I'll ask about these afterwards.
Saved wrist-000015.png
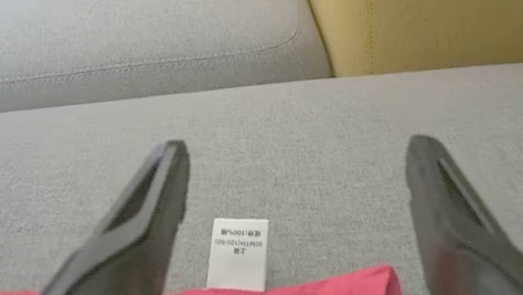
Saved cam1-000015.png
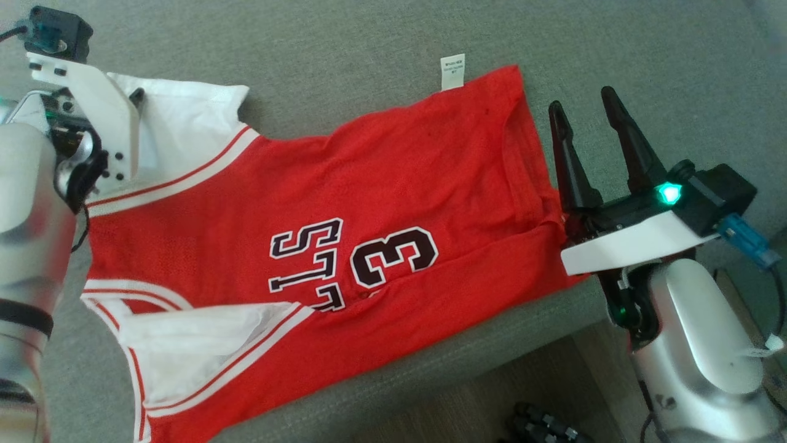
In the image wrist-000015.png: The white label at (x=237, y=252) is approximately 0.026 metres in width.
